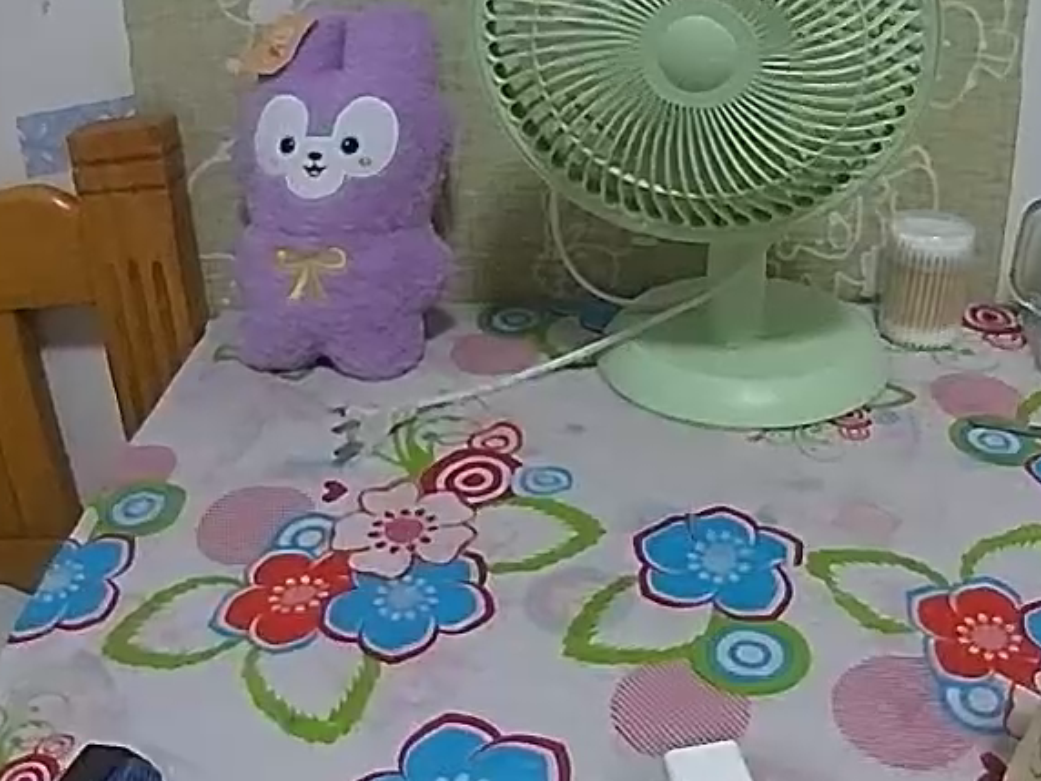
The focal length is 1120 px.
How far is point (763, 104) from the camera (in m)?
0.479
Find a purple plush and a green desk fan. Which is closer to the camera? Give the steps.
Purple plush: pixel (344, 137), depth ≈ 62.0 cm
Green desk fan: pixel (708, 6), depth ≈ 45.8 cm
Compare the depths: 45.8 < 62.0
Closer to the camera: green desk fan
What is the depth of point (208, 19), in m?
0.653
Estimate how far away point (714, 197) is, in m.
0.520
